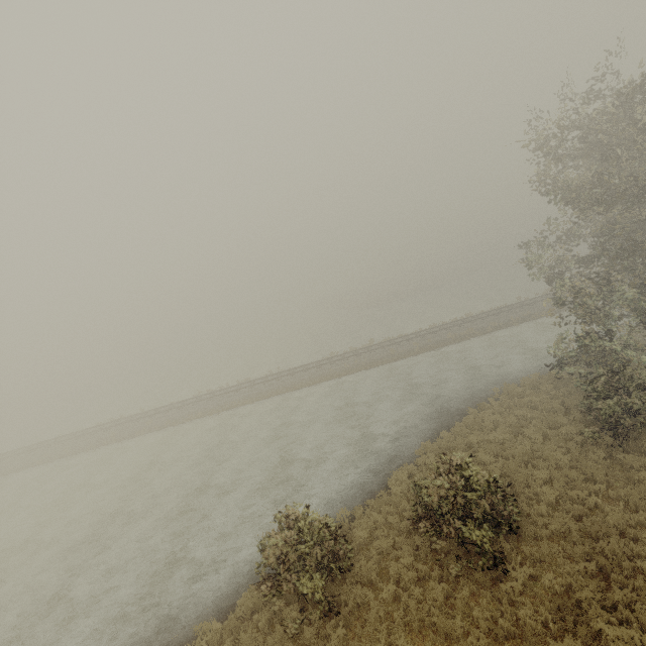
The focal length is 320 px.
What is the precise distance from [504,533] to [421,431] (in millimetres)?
8171

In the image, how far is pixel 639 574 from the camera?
9.01m

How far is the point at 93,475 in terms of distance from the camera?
82.2 feet

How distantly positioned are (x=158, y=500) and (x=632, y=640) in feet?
68.3

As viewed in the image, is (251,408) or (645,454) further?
(251,408)

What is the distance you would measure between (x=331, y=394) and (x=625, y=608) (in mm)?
20786

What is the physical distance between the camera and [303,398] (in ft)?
94.1

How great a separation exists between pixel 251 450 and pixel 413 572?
1411cm

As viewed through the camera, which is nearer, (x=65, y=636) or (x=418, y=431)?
(x=65, y=636)

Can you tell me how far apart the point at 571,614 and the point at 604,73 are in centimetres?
1872

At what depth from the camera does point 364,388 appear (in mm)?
27125

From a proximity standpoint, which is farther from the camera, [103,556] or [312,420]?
[312,420]

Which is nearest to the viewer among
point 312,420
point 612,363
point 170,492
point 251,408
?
point 612,363

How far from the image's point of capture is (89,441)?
29.8 meters

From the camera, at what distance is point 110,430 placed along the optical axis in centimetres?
3081

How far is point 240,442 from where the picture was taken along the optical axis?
23641 millimetres

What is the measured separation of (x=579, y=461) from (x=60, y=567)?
2408cm

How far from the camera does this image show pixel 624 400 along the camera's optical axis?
504 inches

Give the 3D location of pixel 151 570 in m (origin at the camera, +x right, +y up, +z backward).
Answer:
(-7.44, -10.77, -14.04)

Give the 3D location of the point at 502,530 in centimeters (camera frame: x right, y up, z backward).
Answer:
(581, -672, -1047)

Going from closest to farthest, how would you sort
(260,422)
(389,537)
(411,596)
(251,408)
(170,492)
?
(411,596) < (389,537) < (170,492) < (260,422) < (251,408)

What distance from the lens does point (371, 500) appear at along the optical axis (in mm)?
14125
